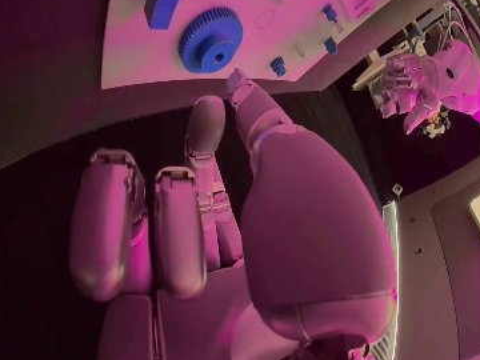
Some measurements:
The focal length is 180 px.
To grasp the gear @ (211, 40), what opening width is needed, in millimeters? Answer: It measures about 58 millimeters.
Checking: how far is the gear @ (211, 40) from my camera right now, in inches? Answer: It's roughly 5.3 inches from the lens.
